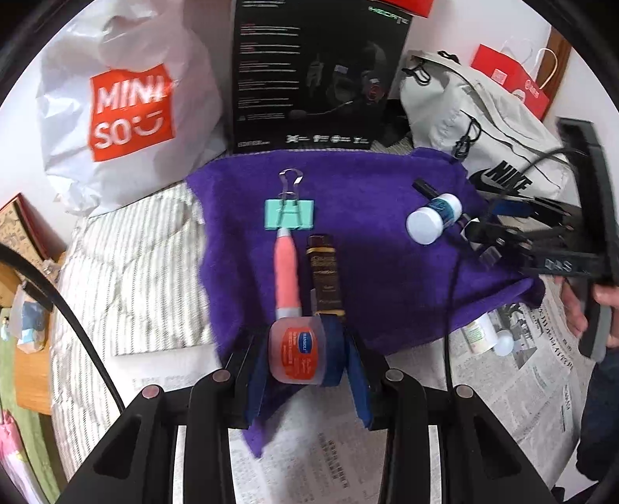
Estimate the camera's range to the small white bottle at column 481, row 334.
I'd estimate 15.9cm.
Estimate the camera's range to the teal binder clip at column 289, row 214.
I'd estimate 21.3cm.
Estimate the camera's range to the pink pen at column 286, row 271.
I'd estimate 17.9cm.
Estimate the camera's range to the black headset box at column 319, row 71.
I'd estimate 22.5cm.
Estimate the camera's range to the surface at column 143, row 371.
I'd estimate 12.8cm.
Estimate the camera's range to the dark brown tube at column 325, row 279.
I'd estimate 18.1cm.
